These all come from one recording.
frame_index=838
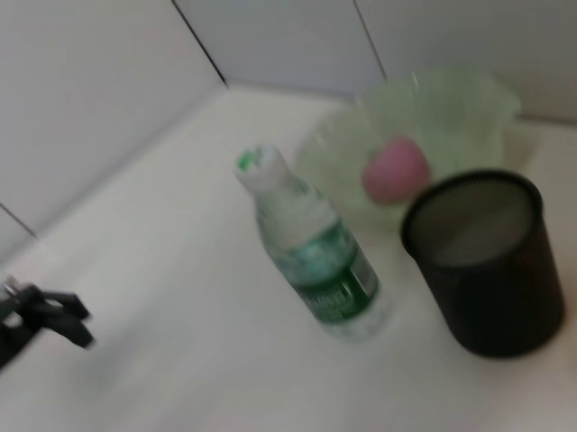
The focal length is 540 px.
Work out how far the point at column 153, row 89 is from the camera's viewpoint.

0.888 metres

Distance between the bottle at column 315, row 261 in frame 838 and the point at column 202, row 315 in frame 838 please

0.220 metres

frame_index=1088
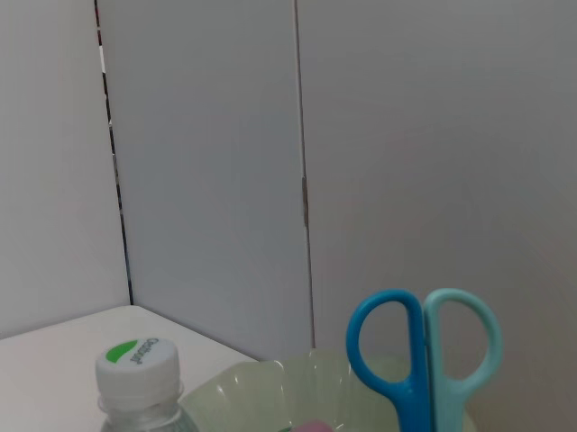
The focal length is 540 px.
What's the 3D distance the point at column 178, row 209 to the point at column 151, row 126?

0.114 metres

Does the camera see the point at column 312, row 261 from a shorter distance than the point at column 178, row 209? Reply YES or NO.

YES

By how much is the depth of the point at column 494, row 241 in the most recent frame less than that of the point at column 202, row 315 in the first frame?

0.176 metres

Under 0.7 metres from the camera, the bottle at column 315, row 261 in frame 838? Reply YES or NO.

YES

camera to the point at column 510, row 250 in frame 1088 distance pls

0.370 metres

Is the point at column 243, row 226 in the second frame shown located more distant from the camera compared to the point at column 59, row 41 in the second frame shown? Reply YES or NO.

NO

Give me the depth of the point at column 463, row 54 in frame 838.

0.520 metres

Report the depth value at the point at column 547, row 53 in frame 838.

0.456 metres

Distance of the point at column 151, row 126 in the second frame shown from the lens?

0.705 metres

